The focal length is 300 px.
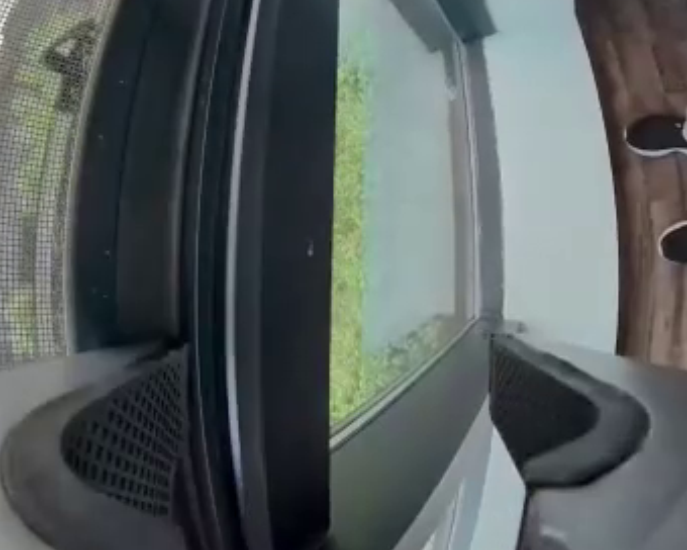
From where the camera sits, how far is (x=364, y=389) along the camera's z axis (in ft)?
1.360

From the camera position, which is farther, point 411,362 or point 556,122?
point 556,122

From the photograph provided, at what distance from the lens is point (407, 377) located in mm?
489

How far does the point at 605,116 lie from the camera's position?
577 mm

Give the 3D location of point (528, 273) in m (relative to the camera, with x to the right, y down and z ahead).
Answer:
(0.480, 0.015, 0.738)

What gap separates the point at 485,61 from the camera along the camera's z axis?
70.4cm

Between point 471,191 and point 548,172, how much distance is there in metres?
0.212

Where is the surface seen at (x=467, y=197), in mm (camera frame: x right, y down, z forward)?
(337, -199, 769)

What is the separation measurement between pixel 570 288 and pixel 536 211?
8.53 inches

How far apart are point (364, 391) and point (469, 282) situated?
0.508m

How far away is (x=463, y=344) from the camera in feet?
2.097

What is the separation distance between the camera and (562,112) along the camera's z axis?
62.7cm

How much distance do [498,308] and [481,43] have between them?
78.6 centimetres

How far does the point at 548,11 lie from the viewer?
54.6cm

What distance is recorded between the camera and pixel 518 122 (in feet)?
2.276

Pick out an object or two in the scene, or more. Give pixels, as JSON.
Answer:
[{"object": "rail", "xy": [243, 182]}]

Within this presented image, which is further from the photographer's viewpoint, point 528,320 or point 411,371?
point 528,320

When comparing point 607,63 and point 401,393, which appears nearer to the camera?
point 401,393
